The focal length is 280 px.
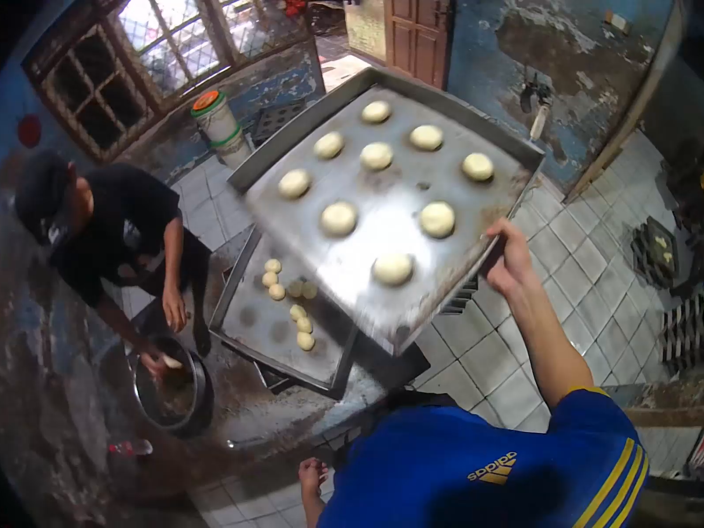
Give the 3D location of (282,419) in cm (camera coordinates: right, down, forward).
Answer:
(-22.7, 48.5, 74.4)

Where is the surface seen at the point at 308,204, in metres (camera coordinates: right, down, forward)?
(-0.081, -0.110, 0.495)

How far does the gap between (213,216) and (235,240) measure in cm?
127.1

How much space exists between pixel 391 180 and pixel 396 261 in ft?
0.549

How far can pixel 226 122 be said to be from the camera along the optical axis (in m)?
1.763

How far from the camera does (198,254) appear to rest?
1098 mm

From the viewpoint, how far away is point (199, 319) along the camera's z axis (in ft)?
2.976

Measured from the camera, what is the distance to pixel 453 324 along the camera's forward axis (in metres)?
1.459

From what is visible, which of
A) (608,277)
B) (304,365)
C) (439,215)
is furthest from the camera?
(608,277)

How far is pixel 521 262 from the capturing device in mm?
341

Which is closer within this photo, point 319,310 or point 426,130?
point 426,130

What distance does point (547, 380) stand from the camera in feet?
1.043

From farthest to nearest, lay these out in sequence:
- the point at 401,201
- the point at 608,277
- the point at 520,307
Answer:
1. the point at 608,277
2. the point at 401,201
3. the point at 520,307

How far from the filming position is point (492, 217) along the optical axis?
0.423 meters

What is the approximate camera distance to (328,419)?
0.733 m

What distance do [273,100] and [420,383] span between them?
8.189ft

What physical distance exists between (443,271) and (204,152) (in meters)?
2.496

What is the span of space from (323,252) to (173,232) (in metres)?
0.597

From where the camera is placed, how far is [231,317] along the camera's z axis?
2.810ft

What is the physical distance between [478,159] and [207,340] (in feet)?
3.254

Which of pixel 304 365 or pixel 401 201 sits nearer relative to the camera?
pixel 401 201

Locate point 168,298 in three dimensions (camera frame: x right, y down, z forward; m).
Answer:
(-0.543, 0.099, 0.673)

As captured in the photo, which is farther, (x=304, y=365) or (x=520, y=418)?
(x=520, y=418)
